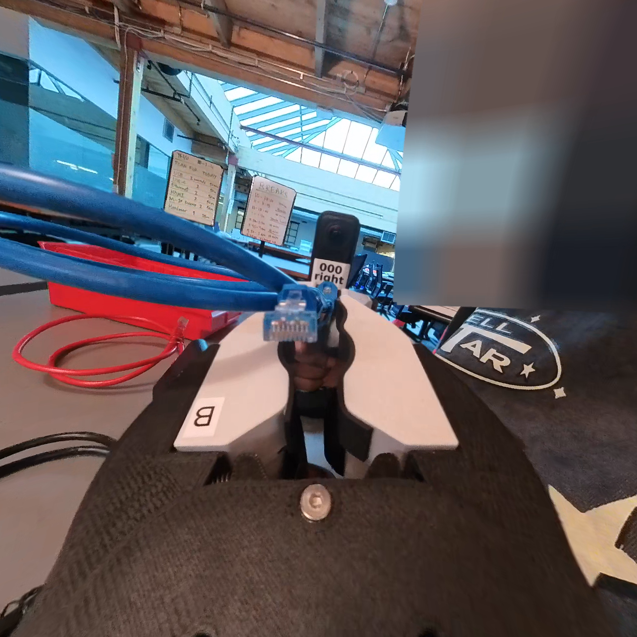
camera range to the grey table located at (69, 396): 0.255 m.
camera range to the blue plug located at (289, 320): 0.074 m.
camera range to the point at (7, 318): 0.371 m.
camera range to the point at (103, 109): 4.643 m.
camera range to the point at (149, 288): 0.066 m.
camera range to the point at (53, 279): 0.064 m.
